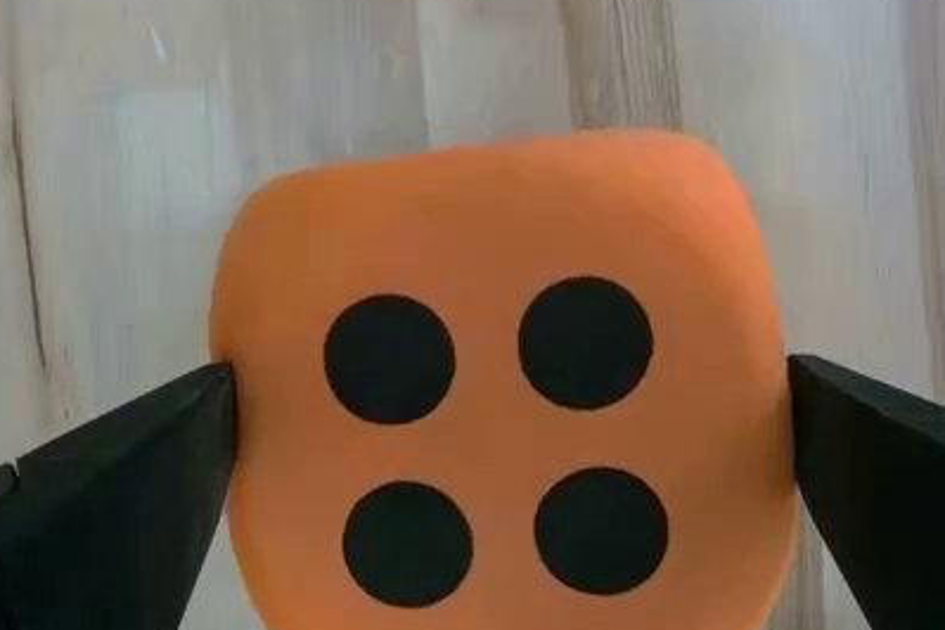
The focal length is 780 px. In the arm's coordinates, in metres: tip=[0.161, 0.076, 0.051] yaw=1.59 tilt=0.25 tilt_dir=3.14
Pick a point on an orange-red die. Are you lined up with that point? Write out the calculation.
Orange-red die: at (505, 479)
Going straight down, the gripper lands at: (527, 403)
Offset right in the picture ≈ -0.004 m
Offset up in the picture ≈ -0.006 m
Picture right, in the arm's axes = (cos(yaw), sin(yaw)) = (cos(1.59), sin(1.59)) = (-0.019, 1.000)
Picture up, in the arm's axes = (-sin(yaw), cos(yaw)) = (-1.000, -0.019)
Move = offset right × picture right + offset up × picture up = -0.004 × (-0.019, 1.000) + (-0.006) × (-1.000, -0.019) = (0.006, -0.004) m
Goal = tip + move = (0.161, 0.076) + (0.006, -0.004) = (0.167, 0.072) m
Length of the move = √(0.006² + (-0.004)²) = 0.007 m
Lined up (within 0.02 m)? 0.007 < 0.02, so yes
